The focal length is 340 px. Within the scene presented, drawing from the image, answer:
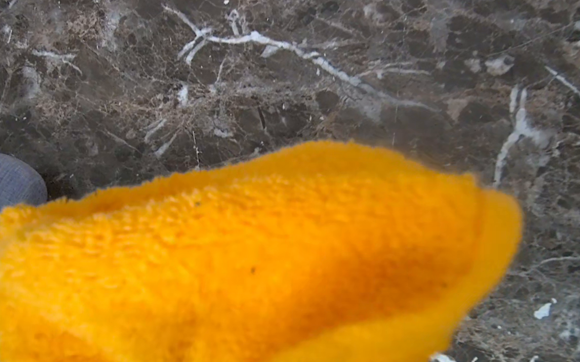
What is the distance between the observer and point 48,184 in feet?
0.92

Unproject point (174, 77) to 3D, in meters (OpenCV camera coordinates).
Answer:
(-0.095, -0.077, 0.282)

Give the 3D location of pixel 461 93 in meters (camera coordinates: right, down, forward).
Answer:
(0.113, -0.052, 0.249)

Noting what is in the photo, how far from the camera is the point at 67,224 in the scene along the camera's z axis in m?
0.07

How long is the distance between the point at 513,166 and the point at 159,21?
0.28 m

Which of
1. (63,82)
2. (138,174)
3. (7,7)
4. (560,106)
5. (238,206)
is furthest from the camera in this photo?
(7,7)

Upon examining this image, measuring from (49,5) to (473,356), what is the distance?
431 millimetres

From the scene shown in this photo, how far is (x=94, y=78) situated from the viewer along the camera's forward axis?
0.29m

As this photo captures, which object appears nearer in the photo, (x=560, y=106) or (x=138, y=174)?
(x=560, y=106)

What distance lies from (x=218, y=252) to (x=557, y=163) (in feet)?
0.81

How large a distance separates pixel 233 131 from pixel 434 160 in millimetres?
143

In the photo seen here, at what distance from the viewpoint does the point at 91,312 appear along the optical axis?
0.230 ft

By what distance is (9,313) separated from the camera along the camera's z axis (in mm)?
69

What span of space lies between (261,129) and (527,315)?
0.21m

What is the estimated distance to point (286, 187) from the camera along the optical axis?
0.07 metres

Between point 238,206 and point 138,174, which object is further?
point 138,174

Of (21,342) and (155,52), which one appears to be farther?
(155,52)

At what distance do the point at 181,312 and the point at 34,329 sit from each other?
0.130 feet

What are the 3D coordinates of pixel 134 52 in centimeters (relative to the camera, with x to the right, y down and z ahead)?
(-13.3, -10.0, 29.2)

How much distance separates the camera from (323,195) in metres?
0.07

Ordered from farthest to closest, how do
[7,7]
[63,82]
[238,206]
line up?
[7,7] → [63,82] → [238,206]

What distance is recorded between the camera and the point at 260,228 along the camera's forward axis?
63 millimetres

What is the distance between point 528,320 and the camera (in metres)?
0.22
